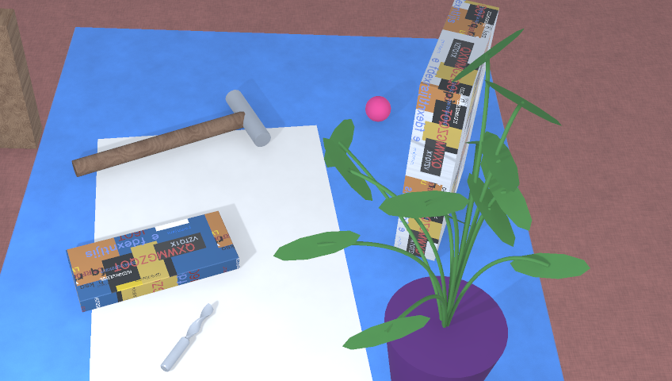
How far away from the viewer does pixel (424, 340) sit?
0.96 m

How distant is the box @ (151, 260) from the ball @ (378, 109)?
0.43 m

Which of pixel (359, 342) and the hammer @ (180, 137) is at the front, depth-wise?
pixel (359, 342)

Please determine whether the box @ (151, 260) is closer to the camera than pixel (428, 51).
yes

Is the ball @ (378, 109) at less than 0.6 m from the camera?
no

